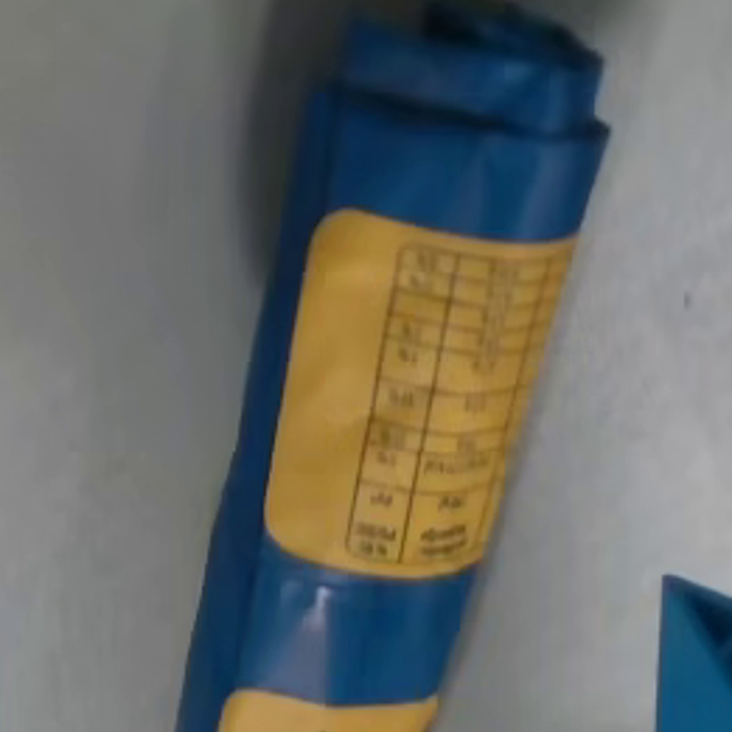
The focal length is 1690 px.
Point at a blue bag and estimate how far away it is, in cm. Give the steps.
Position in the image: (377, 489)
Edges: (229, 475), (488, 539)
Size in the image = √((488 − 229)² + (539 − 475)²) = 267 px
Actual size ≈ 3.8 cm
Depth = focal length × actual size ÷ size in the image = 1690 × 3.8 ÷ 267 = 24.1 cm
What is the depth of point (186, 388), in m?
0.253
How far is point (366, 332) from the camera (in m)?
0.221
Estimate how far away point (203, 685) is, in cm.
25.2
